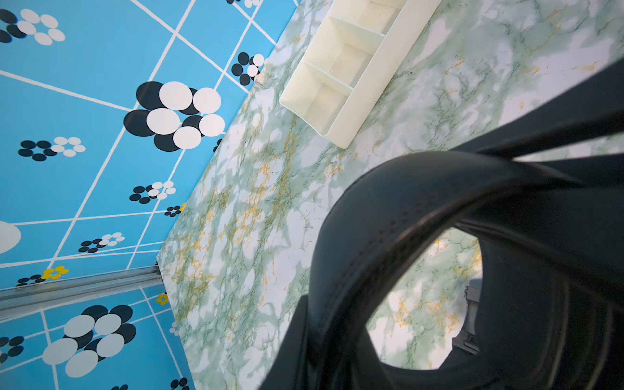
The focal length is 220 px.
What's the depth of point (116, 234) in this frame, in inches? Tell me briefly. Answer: Point (116, 234) has a depth from the camera of 20.5 inches.
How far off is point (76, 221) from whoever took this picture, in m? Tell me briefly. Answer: Point (76, 221) appears at a camera distance of 0.454 meters.
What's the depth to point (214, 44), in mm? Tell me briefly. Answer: Measured from the camera, point (214, 44) is 429 millimeters away.
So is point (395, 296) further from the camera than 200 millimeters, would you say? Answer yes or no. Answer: yes
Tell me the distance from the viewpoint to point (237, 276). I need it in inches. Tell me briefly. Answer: From the viewpoint of this photo, point (237, 276) is 17.4 inches away.
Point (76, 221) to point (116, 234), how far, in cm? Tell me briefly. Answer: The distance separating point (76, 221) and point (116, 234) is roughly 8.0 centimeters.
